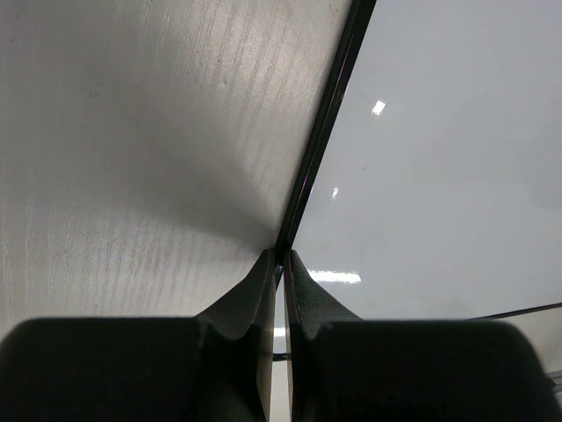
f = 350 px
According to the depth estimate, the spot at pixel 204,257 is 14 centimetres from the camera.
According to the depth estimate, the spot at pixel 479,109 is 15 centimetres from the camera.
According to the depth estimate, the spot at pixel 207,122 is 11 centimetres from the camera.
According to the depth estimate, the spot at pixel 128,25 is 9 centimetres from the camera.
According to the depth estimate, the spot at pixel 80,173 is 10 centimetres from the camera.
